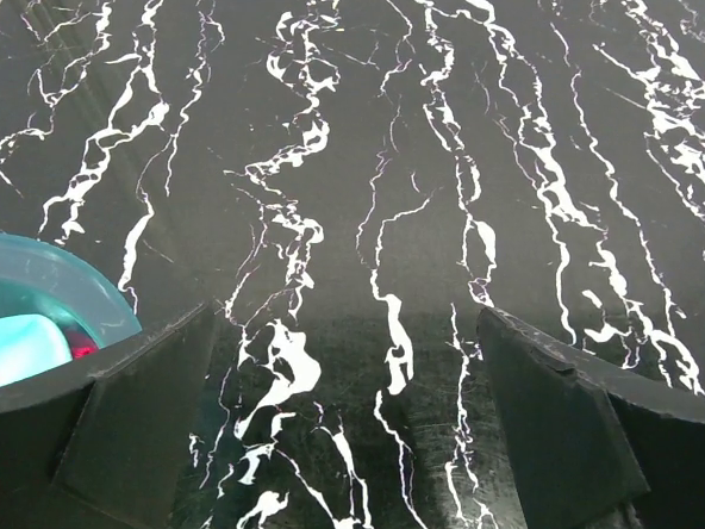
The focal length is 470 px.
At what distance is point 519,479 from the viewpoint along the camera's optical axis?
3.71 inches

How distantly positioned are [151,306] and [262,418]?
8.3 centimetres

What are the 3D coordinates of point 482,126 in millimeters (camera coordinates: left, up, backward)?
(-88, 93, -312)

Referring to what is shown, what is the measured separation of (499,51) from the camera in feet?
1.161

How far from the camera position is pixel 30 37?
0.338m

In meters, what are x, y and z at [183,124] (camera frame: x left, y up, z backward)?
(0.110, 0.091, -0.302)

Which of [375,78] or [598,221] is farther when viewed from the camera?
[375,78]

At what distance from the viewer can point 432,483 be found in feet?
0.661

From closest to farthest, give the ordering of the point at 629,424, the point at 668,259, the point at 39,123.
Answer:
the point at 629,424 < the point at 668,259 < the point at 39,123

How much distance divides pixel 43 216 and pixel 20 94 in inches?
4.30

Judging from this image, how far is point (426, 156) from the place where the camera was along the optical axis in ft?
0.973

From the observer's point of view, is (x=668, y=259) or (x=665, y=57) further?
(x=665, y=57)

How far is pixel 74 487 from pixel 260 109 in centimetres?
28.4

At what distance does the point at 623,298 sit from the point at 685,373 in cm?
4.6

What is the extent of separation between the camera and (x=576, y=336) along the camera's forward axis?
23.9cm

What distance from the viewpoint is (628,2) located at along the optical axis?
39.5cm

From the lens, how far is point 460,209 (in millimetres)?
277

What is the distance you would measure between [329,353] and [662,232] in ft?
0.692

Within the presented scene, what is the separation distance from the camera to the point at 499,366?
0.353 feet

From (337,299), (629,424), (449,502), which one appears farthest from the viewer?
(337,299)

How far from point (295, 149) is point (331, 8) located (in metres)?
0.155

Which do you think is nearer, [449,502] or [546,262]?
[449,502]

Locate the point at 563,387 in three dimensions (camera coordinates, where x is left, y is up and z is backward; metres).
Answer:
(-0.041, -0.024, -0.090)
